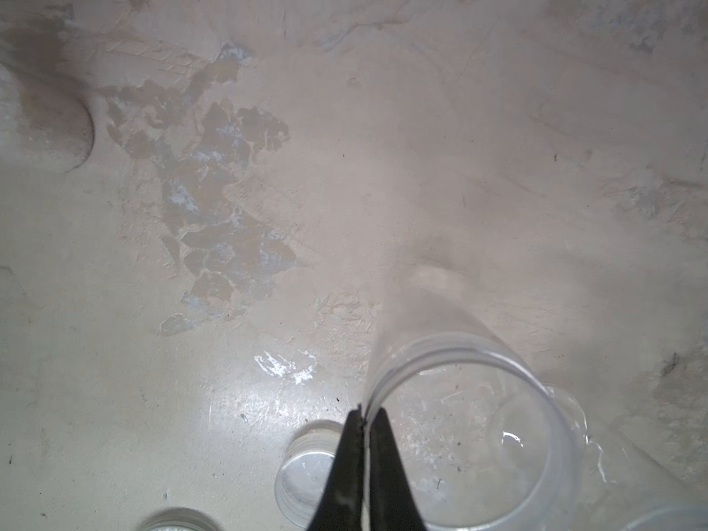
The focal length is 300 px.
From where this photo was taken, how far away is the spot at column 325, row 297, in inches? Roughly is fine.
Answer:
9 in
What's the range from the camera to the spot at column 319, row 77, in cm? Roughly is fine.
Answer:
21 cm
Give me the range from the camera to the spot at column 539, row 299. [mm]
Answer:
225 mm
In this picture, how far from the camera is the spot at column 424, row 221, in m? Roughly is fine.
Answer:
0.22 m
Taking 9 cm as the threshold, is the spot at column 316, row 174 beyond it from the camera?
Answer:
yes
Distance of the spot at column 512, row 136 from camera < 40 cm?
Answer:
yes
